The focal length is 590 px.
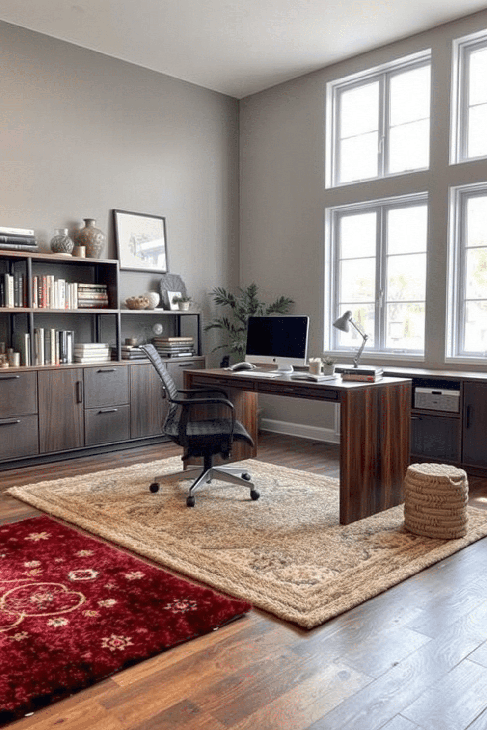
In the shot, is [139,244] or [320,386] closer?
[320,386]

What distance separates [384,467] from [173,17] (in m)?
3.75

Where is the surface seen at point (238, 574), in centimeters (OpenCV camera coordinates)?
(-2, 91, 255)

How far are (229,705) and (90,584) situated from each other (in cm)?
96

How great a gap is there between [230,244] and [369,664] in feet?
16.7

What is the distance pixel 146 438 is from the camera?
5203 millimetres

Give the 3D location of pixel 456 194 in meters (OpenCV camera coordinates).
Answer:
(1.72, -1.39, 4.77)

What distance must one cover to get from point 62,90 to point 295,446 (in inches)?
145

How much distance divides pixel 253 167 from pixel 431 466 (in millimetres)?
4197

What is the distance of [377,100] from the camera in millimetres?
5344

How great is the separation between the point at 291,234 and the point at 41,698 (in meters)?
4.93

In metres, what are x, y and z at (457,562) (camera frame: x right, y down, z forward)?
(0.99, 0.91, 2.72)

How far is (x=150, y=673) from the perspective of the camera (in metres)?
1.88

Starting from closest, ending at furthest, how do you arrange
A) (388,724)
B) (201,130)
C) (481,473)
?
(388,724)
(481,473)
(201,130)

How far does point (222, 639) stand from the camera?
2078 mm

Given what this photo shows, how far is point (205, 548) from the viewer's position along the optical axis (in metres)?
2.85

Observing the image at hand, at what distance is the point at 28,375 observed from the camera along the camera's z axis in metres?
4.38

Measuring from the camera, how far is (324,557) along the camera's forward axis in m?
2.74

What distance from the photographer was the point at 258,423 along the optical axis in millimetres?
6215

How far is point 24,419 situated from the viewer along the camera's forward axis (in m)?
4.36

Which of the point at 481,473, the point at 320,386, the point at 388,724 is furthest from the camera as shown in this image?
the point at 481,473

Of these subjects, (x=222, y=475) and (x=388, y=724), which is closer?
(x=388, y=724)

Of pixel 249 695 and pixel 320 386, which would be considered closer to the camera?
pixel 249 695
